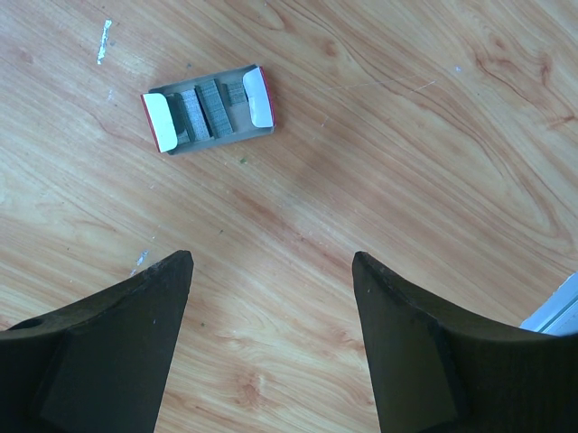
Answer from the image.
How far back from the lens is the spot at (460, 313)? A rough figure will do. 8 cm or so.
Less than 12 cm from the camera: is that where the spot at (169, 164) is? no
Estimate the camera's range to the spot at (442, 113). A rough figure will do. Approximately 23 cm.
